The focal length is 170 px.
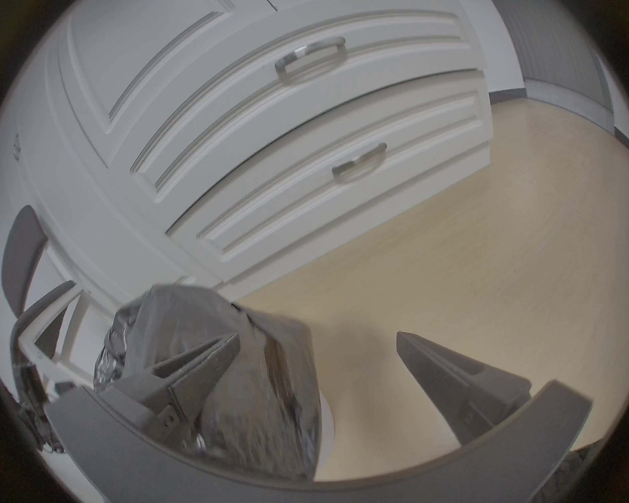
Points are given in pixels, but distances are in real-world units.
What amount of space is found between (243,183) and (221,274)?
0.23m

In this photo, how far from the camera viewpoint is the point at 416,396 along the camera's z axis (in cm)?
15.1

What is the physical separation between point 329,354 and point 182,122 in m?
0.43

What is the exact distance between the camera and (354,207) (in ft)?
1.09

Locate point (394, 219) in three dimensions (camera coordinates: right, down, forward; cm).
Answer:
(18.7, -7.5, 37.5)

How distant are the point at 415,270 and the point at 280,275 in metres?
0.31

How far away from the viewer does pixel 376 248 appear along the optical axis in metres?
0.35

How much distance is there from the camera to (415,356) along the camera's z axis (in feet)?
0.23

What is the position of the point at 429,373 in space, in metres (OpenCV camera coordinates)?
(0.052, 0.056, 0.058)

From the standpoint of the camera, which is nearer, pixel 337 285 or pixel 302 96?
pixel 302 96

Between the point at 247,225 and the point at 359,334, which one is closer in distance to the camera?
the point at 359,334

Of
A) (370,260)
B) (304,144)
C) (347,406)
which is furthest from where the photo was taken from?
(370,260)

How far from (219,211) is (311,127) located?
0.715ft

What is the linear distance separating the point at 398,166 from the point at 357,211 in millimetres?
121

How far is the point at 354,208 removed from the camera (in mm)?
334

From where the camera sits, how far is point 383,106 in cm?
22.0

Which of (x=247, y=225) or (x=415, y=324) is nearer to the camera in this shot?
(x=415, y=324)

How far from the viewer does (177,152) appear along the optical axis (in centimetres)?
20.3

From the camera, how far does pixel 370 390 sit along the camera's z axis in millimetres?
184

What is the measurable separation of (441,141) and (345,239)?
305 millimetres

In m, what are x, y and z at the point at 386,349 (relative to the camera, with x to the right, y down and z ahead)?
(0.103, 0.139, 0.212)

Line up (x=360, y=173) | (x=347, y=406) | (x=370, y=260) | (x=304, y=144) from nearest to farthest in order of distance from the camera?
(x=347, y=406), (x=304, y=144), (x=360, y=173), (x=370, y=260)

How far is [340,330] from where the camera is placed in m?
0.27
